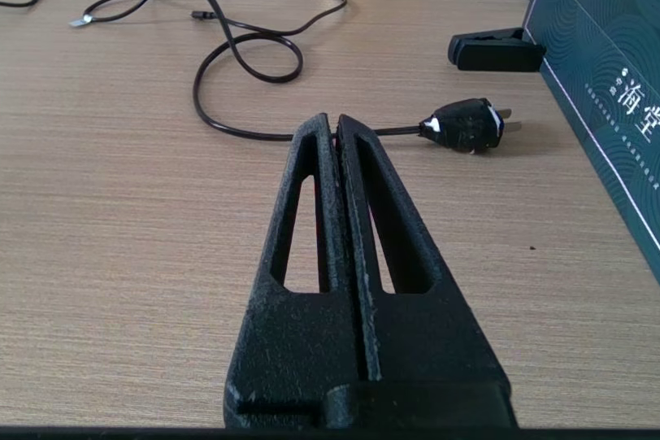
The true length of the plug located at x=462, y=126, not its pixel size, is 0.05 metres.
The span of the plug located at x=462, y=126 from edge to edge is 0.03 metres.
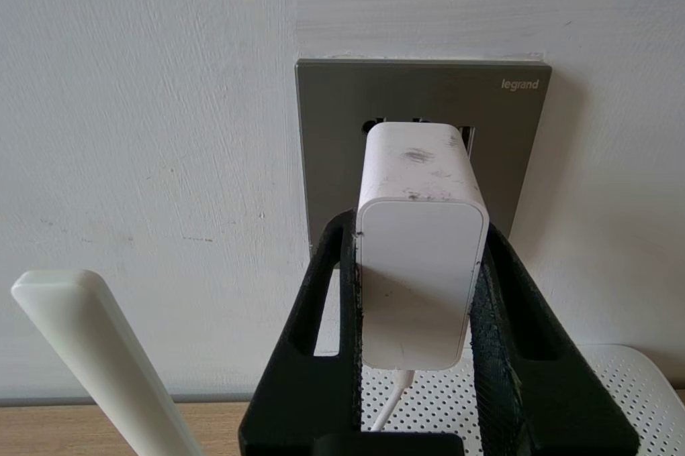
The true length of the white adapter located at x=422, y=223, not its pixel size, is 0.07 metres.
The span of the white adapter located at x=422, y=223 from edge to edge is 0.03 metres.
